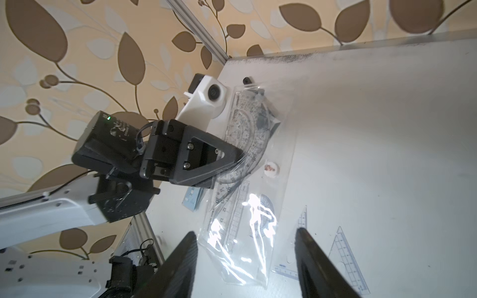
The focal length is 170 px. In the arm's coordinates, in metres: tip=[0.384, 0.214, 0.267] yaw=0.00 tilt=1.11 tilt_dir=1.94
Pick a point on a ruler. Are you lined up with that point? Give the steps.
Ruler: at (340, 255)
Going straight down, the gripper lands at: (335, 247)
Gap right in the image ≈ 0.005 m
Gap up in the image ≈ -0.009 m
Image right, in the arm's axes = (cos(yaw), sin(yaw)) = (cos(0.00), sin(0.00)) = (1.000, 0.000)
Image up, in the arm's axes = (-sin(yaw), cos(yaw)) = (0.000, 1.000)
Move = gap right · image right + gap up · image up = 0.005 · (1.000, 0.000) + (-0.009) · (0.000, 1.000) = (0.005, -0.009) m
Target = tip + move = (0.384, 0.214) + (0.005, -0.009) = (0.389, 0.205) m
Distance to move = √(0.005² + (-0.009)²) = 0.010 m
Lined up (within 0.02 m)? 0.010 < 0.02, so yes
